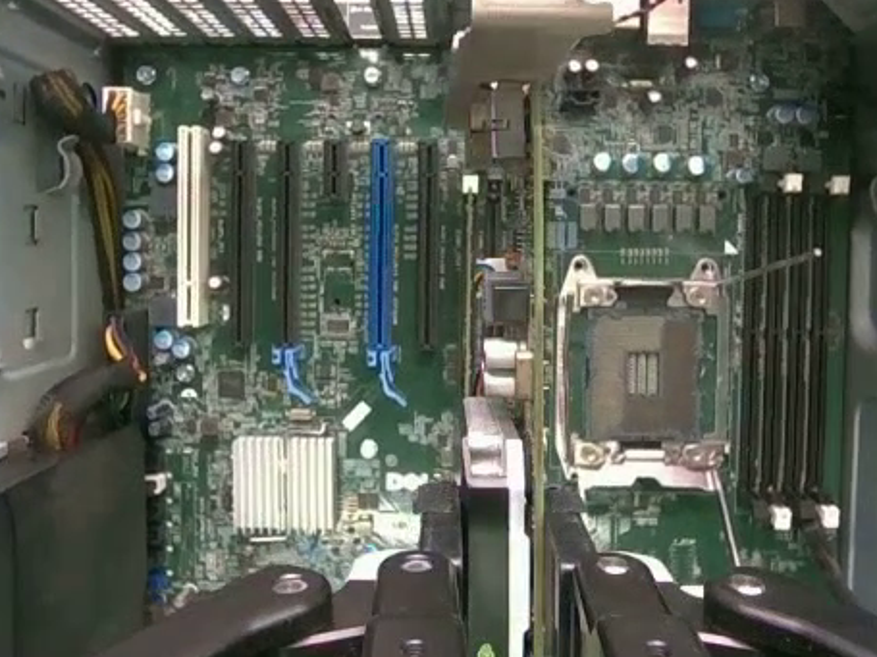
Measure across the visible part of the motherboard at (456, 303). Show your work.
True span ≈ 30.7 cm
Edges: (153, 319), (846, 284)
Span in pixels = √((846 − 153)² + (319 − 284)²) = 694 px
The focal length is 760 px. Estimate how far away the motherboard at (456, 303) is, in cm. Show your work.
Distance from the camera = focal length × true span / span in pixels = 760 × 30.7 / 694 = 33.6 cm
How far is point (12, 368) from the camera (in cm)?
26.8
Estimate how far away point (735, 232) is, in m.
0.335
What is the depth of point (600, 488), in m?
0.328
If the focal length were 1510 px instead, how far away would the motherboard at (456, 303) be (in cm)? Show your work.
Distance from the camera = focal length × true span / span in pixels = 1510 × 30.7 / 694 = 66.8 cm
